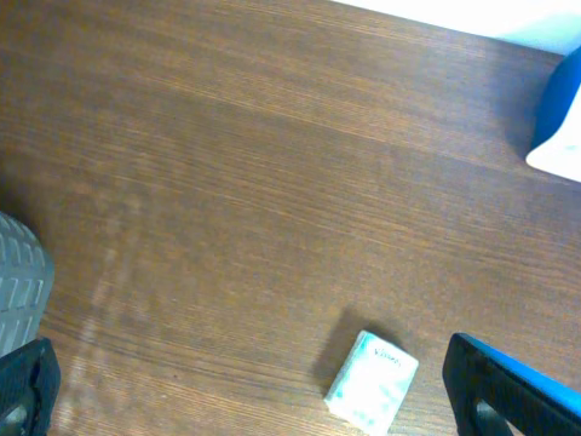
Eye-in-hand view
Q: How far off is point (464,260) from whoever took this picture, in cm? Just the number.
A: 40.5
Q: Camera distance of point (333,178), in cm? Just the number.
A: 40.9
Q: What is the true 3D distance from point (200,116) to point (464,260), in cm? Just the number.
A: 30.6
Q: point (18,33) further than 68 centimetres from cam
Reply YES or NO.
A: NO
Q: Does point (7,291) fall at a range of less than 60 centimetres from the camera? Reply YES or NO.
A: YES
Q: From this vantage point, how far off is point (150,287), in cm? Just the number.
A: 37.0
